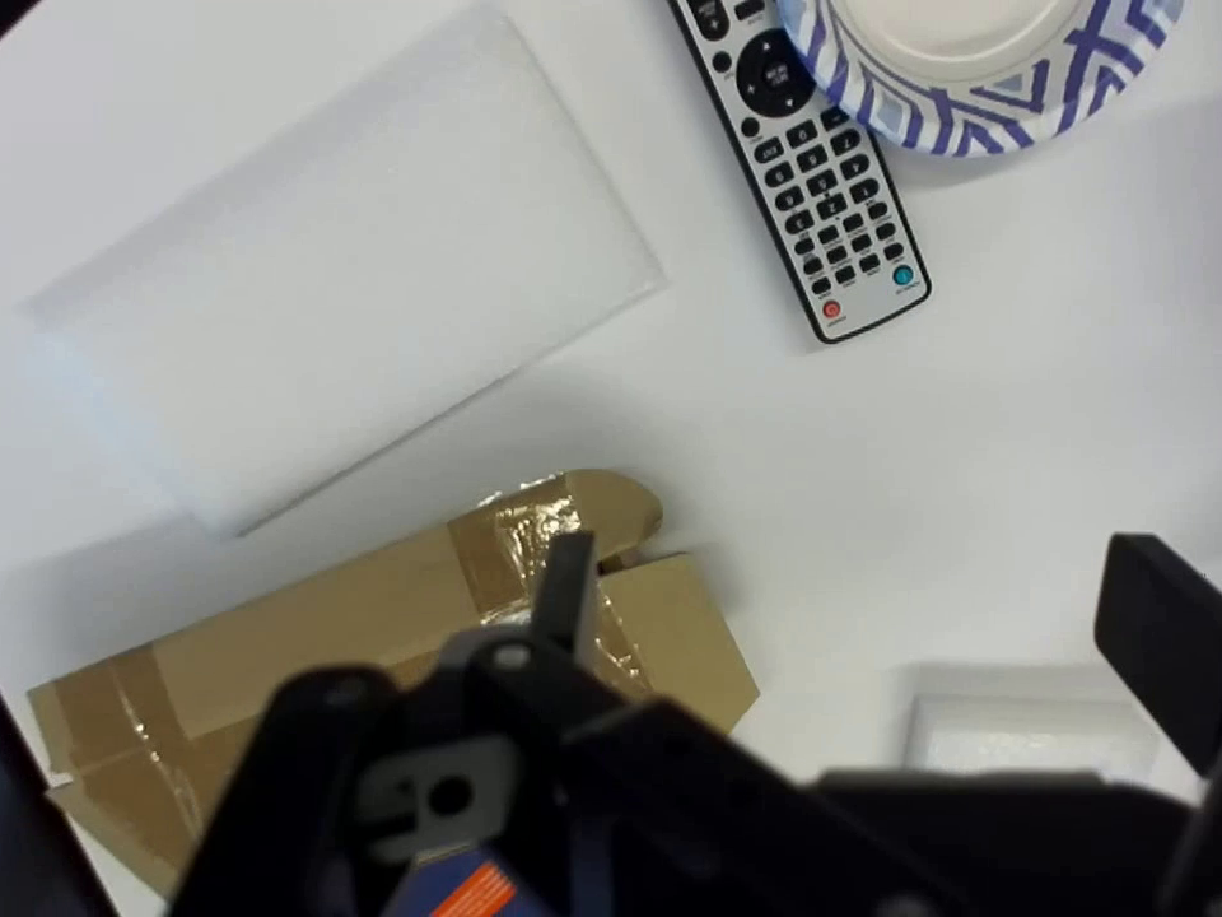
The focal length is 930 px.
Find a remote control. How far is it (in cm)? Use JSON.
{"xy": [812, 161], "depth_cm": 35.1}
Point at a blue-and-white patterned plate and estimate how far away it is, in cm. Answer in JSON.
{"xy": [971, 78], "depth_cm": 35.9}
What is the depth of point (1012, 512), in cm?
43.1
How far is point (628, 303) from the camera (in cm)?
39.0
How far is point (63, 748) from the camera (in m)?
0.392
